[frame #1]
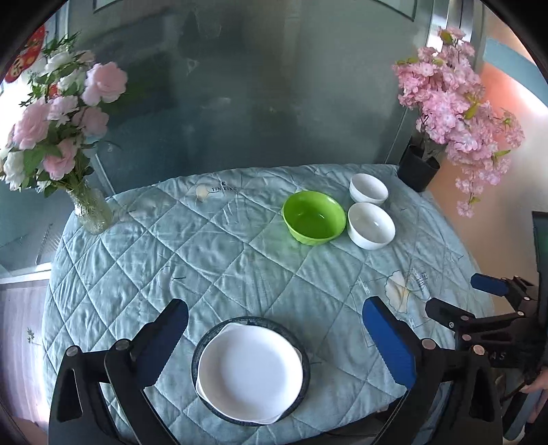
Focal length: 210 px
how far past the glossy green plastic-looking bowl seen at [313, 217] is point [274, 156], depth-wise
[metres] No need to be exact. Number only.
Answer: 0.22
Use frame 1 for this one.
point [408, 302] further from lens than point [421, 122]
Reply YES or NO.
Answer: NO.
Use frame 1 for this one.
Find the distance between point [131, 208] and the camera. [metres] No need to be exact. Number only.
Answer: 0.44
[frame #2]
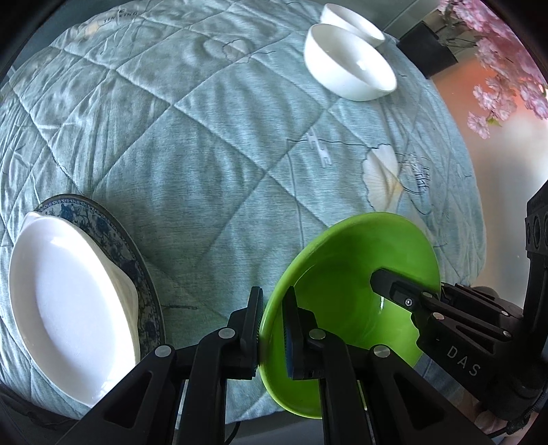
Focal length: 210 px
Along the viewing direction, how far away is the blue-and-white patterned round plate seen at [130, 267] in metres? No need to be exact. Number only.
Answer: 0.11
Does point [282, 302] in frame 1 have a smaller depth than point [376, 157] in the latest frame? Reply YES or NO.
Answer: NO.
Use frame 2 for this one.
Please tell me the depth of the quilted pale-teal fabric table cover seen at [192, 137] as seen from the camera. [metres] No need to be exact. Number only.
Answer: 0.14
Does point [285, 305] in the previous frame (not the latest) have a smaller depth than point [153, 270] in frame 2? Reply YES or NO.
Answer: NO.
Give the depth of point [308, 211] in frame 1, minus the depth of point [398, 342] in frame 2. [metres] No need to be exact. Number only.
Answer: 0.32
